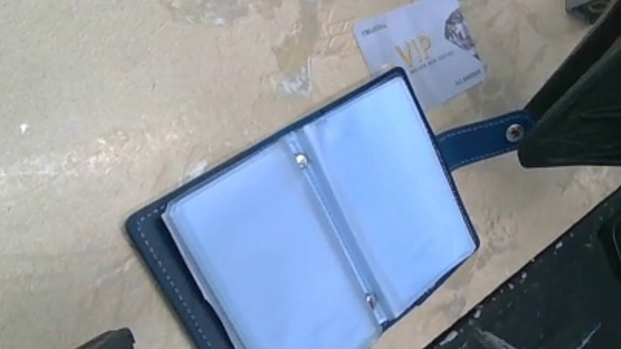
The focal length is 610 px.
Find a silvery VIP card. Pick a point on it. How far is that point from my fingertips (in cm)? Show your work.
Where the fingertips would meet: at (297, 345), depth ≈ 14.8 cm
Silvery VIP card: at (422, 38), depth ≈ 31.7 cm
Forward = object depth − fingertip depth = 31.7 − 14.8 = 16.9 cm
Right of the fingertips ≈ 5.6 cm
Down from the fingertips ≈ -13.3 cm
Straight-line distance = √(forward² + right² + down²) = √(16.9² + 5.6² + (-13.3)²) = 22.2 cm
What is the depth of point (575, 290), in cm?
37.7
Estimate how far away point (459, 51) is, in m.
0.33
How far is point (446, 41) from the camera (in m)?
0.33
